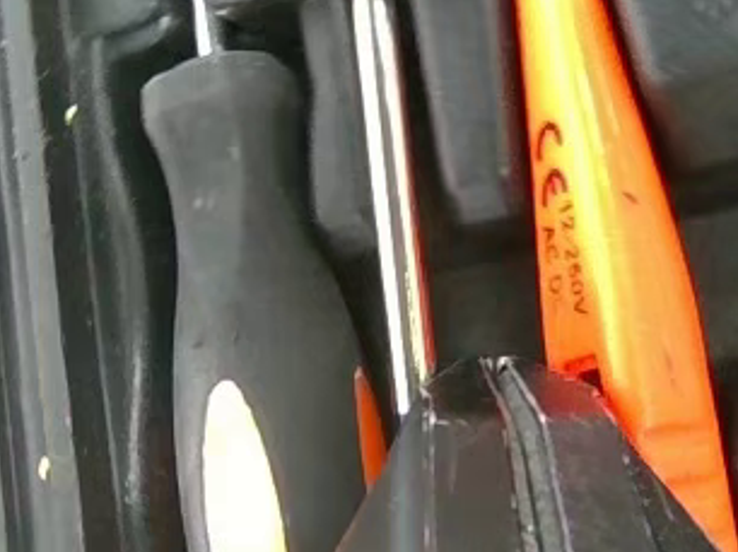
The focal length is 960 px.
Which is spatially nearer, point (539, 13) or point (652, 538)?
point (652, 538)

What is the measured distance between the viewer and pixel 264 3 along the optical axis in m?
0.113

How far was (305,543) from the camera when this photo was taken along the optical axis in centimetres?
9.8

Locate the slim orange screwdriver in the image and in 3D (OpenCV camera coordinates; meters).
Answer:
(601, 220), at (0.022, -0.005, 0.092)

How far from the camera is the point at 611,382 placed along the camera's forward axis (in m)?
0.092

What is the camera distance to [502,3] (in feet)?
0.337

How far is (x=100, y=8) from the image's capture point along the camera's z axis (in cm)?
12.3

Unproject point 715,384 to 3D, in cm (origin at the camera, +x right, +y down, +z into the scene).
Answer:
(3.7, 1.2, 10.2)

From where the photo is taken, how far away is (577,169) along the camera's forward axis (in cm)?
9.4

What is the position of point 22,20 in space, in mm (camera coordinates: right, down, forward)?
(-42, -31, 121)

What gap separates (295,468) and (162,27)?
5.7 cm

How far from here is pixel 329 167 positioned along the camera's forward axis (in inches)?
4.37

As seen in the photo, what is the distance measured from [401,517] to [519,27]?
0.185 feet

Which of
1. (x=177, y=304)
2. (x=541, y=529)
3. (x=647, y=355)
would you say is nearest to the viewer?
(x=541, y=529)

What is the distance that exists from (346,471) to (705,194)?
4.8 centimetres

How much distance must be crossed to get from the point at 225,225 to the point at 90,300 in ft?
0.066

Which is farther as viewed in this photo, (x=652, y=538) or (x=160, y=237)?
(x=160, y=237)

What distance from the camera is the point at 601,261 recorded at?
92mm
